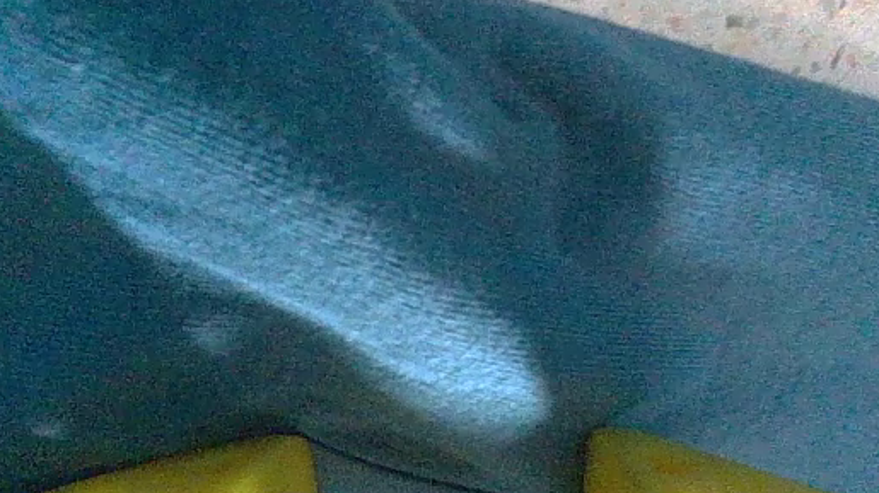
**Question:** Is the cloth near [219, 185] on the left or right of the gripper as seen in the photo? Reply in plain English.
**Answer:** For the cloth, it's left.

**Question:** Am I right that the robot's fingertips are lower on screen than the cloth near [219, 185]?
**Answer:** Yes.

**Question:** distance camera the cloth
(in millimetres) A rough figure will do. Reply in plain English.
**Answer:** Looks like 69 mm.

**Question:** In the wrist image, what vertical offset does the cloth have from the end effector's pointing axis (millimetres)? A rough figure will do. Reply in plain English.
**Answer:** 44 mm up in the wrist view.

